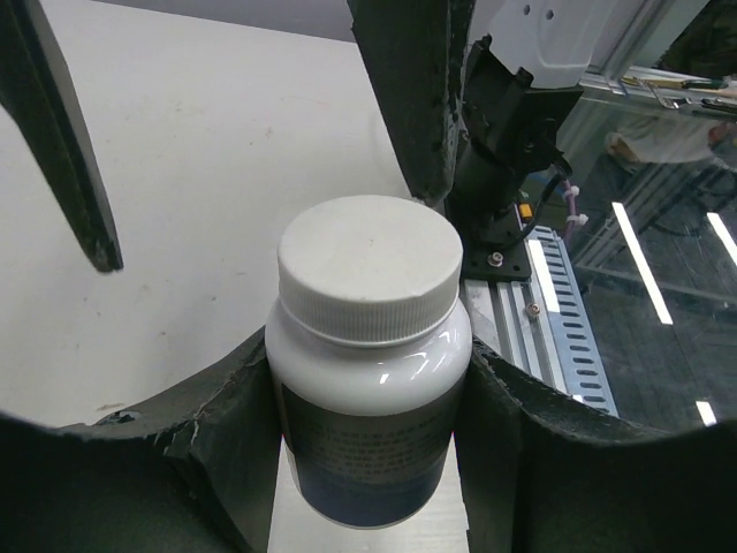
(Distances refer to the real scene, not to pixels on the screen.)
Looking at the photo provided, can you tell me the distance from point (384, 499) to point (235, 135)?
0.408 metres

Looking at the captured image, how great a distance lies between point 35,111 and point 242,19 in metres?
0.610

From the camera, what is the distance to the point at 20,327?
30.0cm

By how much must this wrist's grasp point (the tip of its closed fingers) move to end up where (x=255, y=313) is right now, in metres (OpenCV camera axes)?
(-0.085, 0.006, 0.188)

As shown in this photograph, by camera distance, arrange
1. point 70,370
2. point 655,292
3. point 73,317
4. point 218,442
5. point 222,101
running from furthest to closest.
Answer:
point 222,101, point 655,292, point 73,317, point 70,370, point 218,442

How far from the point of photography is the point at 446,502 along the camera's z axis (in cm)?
28.5

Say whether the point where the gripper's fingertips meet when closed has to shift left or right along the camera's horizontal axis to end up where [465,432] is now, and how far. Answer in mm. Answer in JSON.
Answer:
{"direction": "right", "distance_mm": 25}

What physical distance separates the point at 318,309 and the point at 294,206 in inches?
13.01

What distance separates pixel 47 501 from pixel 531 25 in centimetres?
34.5

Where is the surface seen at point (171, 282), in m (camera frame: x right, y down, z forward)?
(-0.149, 0.001, 0.339)

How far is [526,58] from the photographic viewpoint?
0.304 m

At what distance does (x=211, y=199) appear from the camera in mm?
392

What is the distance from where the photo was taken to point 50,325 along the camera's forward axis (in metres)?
0.305

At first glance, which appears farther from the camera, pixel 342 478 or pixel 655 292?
pixel 655 292

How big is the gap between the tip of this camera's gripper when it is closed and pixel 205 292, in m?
0.227

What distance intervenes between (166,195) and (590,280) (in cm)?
38.9

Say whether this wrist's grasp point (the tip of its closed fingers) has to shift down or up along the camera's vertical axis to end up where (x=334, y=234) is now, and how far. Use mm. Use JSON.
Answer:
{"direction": "up", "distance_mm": 28}

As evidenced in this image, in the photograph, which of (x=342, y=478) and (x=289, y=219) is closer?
(x=342, y=478)

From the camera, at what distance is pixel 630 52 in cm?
63.4

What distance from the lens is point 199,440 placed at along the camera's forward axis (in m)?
0.072

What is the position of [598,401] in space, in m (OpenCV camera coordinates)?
(0.178, 0.093, 0.348)

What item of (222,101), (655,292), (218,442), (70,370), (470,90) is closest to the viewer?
(218,442)

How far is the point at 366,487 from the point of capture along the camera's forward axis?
0.109m

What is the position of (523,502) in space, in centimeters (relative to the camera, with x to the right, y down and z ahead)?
(2.5, 3.5, 7.2)

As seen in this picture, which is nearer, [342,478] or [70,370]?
[342,478]

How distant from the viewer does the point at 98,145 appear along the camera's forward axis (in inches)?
15.92

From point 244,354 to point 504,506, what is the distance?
0.068m
